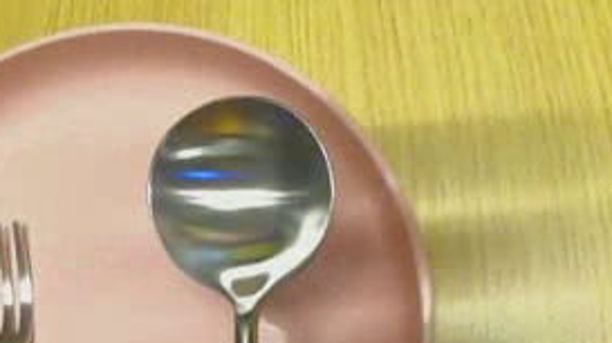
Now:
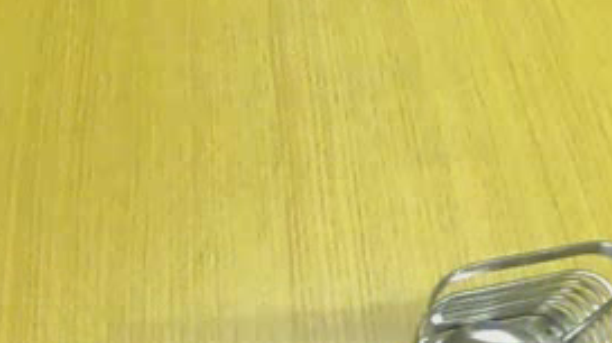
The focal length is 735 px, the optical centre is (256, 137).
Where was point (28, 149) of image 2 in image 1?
out of view
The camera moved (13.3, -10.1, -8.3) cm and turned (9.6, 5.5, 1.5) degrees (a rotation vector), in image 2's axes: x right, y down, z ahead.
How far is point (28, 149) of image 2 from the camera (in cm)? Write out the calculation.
Same point in image 1: out of view, so can't triangulate
Estimated depth ≈ 40.9 cm
